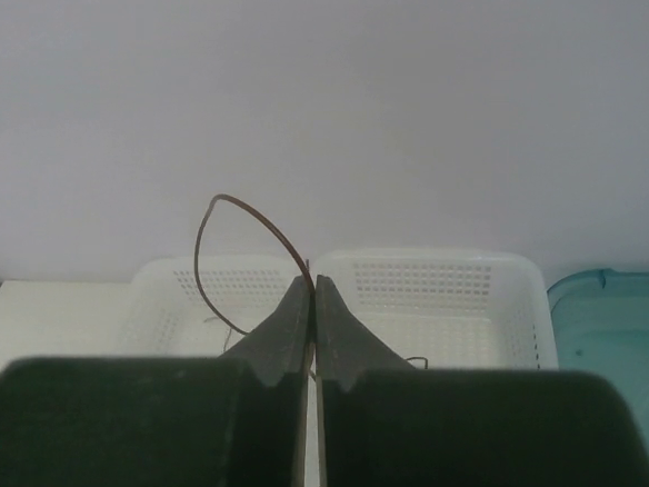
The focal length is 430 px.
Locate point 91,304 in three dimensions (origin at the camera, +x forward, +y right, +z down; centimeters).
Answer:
(76.2, -41.7, 10.8)

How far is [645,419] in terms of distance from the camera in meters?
0.477

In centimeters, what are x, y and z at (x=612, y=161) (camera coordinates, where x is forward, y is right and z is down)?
(37.7, 24.9, -7.1)

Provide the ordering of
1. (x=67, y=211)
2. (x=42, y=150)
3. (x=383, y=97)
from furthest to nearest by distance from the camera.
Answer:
(x=67, y=211), (x=42, y=150), (x=383, y=97)

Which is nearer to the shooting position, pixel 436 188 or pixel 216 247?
pixel 436 188

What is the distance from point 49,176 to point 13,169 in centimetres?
4.5

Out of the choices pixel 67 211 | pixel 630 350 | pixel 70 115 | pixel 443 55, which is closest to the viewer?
pixel 443 55

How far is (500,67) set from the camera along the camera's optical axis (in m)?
0.321

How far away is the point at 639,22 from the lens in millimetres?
283

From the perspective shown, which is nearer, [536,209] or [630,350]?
[536,209]

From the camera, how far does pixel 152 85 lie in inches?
14.86

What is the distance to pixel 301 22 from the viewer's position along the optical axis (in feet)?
1.029

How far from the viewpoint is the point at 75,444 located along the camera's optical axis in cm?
2.9

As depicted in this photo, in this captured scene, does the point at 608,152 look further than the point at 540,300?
No

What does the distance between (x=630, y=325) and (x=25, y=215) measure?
807 mm

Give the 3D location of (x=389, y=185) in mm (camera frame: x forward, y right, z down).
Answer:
(441, 66, -59)

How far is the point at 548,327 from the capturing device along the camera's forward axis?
0.457m

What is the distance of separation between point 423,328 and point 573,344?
0.181 m

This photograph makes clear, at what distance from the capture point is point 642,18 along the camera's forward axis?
0.281 m

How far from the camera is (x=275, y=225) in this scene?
52.5 cm

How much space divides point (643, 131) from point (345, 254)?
0.323 meters

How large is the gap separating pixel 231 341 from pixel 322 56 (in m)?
0.446

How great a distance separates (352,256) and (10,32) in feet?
1.331
